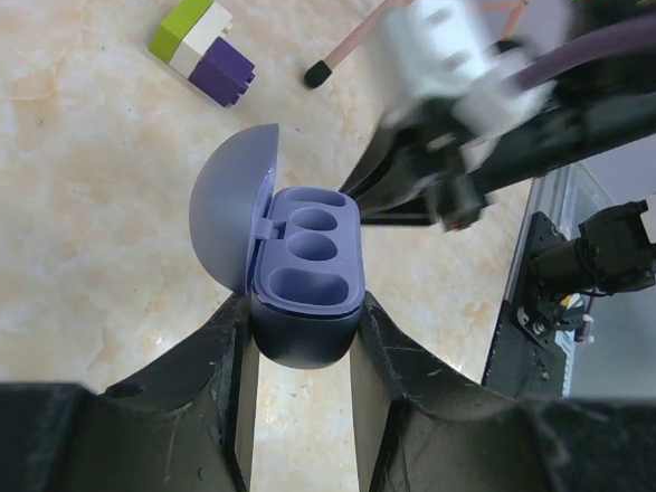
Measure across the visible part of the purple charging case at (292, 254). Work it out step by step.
True size ≈ 5.7 cm
Edges: (219, 147), (351, 340)
Size in the image = √((351 - 219)² + (340 - 147)²) = 234 px
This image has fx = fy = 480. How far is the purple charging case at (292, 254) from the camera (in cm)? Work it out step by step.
Distance from the camera = focal length · true size / size in the image = 480 · 5.7 / 234 = 11.7 cm
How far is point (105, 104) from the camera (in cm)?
35.6
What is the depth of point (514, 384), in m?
0.509
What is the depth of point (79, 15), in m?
0.370
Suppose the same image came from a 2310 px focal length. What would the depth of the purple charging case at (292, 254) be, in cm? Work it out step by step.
Distance from the camera = focal length · true size / size in the image = 2310 · 5.7 / 234 = 56.3 cm
